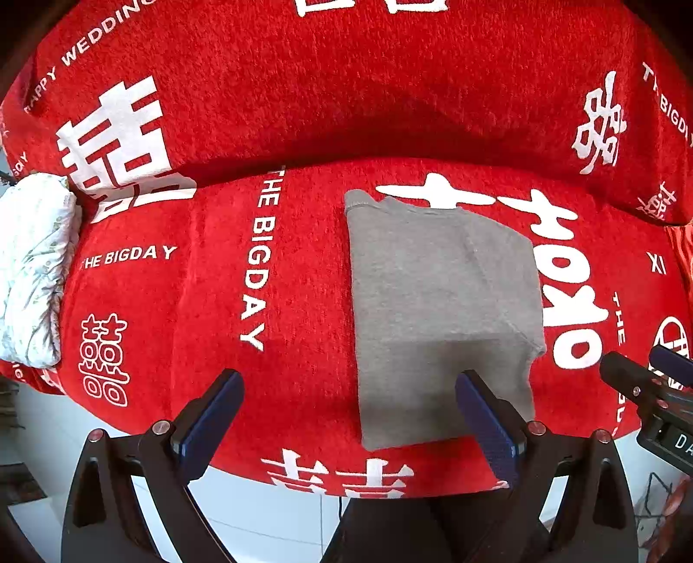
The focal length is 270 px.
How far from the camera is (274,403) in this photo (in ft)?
0.994

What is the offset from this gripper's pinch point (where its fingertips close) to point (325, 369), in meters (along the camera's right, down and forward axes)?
(-0.027, 0.053, 0.176)

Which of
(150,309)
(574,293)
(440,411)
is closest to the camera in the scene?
(440,411)

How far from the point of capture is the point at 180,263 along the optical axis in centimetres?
39.3

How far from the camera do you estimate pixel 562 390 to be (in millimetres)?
272

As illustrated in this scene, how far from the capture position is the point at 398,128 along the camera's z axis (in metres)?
0.318

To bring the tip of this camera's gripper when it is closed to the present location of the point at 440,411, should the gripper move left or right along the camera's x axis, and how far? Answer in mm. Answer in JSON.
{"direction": "right", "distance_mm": 97}

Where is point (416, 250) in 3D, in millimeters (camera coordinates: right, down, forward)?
(76, -50, 290)

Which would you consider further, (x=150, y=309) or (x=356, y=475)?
(x=150, y=309)

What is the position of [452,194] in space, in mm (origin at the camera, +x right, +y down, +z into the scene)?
(159, -154, 368)

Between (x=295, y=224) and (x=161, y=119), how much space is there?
0.314 meters

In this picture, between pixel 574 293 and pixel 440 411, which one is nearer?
pixel 440 411

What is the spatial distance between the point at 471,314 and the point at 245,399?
0.950 feet

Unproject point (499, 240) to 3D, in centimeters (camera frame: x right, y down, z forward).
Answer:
(19.0, -6.9, 29.5)

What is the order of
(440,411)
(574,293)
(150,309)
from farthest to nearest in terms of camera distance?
(150,309) > (574,293) > (440,411)

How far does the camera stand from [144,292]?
36.7 cm

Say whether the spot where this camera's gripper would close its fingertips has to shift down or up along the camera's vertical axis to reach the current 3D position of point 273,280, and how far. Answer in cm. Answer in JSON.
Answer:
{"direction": "up", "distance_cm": 5.4}

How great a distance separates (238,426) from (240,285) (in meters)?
0.193

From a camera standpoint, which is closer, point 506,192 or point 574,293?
point 574,293

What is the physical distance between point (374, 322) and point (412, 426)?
0.394 feet

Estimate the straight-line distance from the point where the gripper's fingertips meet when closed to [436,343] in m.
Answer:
0.157

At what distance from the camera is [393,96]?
0.876ft

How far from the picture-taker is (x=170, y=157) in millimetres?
342

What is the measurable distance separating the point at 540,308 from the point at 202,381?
1.497 ft

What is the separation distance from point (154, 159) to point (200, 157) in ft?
0.358

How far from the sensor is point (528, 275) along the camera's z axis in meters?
0.283

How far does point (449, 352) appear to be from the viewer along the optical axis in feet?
0.842
